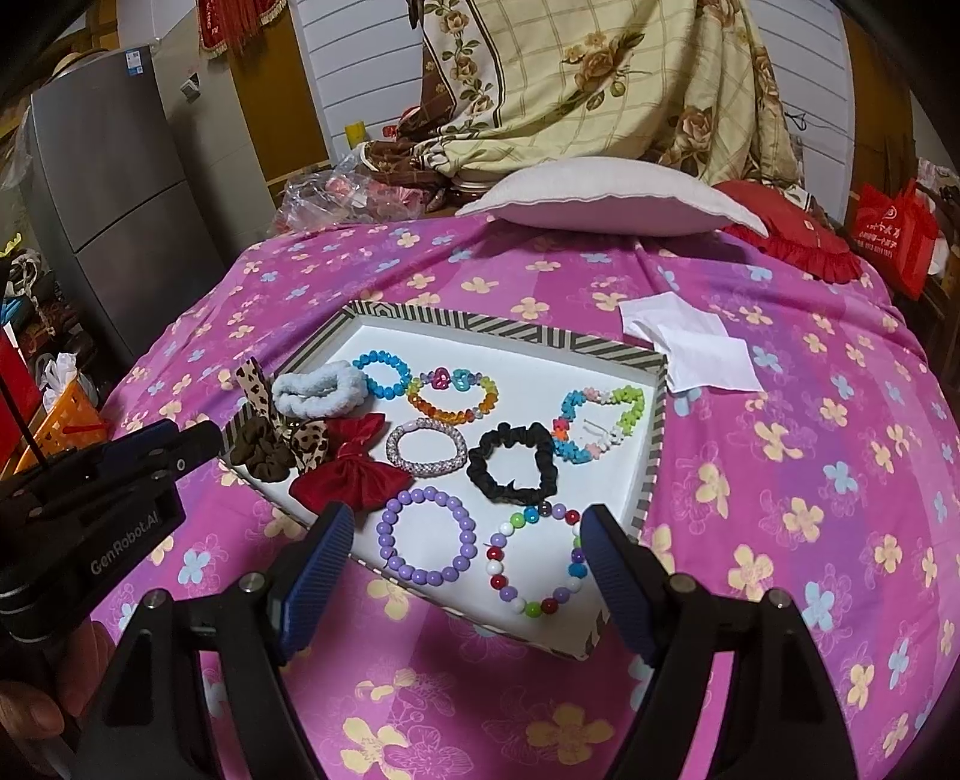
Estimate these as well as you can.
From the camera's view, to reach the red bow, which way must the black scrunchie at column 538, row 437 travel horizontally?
left
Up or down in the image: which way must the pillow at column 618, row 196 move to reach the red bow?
down
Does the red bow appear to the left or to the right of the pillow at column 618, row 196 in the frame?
left
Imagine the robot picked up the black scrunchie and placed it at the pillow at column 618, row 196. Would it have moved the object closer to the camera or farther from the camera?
farther
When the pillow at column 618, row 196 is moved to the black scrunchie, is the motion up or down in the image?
down
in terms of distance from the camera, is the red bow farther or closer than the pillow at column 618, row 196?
closer
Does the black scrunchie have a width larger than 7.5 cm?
no
